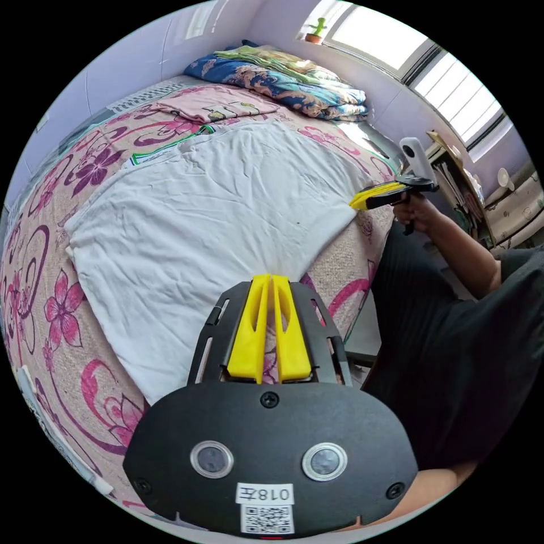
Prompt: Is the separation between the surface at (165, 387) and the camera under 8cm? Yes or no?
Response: No

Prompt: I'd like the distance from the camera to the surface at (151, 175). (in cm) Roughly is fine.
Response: 19cm, roughly.

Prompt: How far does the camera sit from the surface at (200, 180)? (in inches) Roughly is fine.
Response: It's 8in away.

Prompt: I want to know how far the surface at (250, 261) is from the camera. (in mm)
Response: The surface at (250, 261) sits about 193mm away.

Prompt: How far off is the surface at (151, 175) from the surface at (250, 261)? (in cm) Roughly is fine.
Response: I get 24cm.

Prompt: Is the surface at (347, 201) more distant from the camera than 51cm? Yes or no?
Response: No

